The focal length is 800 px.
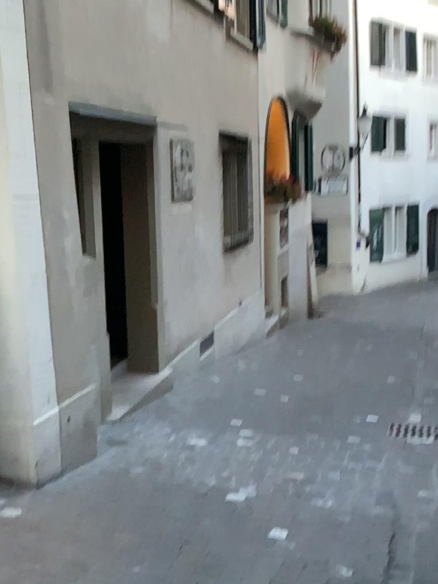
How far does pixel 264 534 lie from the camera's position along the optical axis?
3.59 metres

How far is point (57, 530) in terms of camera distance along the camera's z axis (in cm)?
353

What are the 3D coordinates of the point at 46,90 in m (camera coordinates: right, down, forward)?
(-0.92, -1.08, 4.27)

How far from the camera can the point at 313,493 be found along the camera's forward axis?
421cm

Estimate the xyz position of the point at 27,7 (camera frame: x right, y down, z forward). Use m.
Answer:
(-0.98, -1.45, 4.06)

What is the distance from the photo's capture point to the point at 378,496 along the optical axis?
13.7ft

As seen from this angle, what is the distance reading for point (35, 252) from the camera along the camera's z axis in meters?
4.12

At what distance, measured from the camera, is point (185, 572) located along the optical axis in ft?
10.3

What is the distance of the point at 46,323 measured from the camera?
4.20m

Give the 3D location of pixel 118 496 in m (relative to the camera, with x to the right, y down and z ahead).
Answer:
(-0.50, 1.02, 4.02)

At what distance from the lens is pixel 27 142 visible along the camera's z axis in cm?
404

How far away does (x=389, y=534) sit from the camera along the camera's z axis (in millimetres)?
3641
